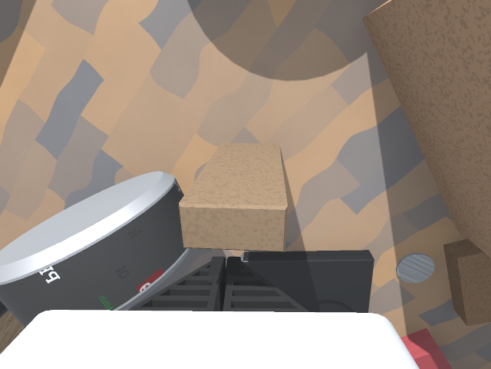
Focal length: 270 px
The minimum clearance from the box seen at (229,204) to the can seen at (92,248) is 14 millimeters.
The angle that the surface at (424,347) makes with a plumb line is 0°.
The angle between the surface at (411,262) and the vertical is 90°.
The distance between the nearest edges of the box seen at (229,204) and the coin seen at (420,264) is 99 millimeters.
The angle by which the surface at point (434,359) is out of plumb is 90°.
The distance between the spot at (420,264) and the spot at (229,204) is 153 millimeters.
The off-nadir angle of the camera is 23°.
